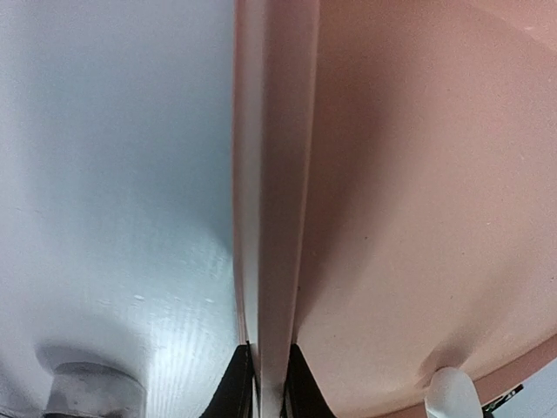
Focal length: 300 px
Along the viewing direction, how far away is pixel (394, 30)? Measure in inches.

about 2.4 inches

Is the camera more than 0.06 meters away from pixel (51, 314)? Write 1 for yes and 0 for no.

1

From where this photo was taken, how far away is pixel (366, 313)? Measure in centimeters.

about 9.8 centimeters

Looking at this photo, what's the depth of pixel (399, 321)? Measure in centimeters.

about 10.5 centimeters

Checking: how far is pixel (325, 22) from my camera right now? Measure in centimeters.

about 5.8 centimeters

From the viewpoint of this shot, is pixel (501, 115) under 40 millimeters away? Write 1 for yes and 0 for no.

0

